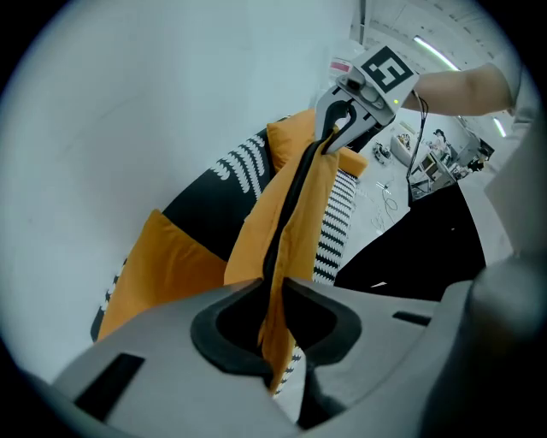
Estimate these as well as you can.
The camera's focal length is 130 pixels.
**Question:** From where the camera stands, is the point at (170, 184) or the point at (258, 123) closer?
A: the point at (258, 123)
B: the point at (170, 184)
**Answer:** B

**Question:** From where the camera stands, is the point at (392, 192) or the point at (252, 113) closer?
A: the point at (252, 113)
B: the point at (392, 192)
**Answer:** A

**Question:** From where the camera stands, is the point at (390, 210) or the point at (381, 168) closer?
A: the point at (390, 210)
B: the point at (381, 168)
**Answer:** A

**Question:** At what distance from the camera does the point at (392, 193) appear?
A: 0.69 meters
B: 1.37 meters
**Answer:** B

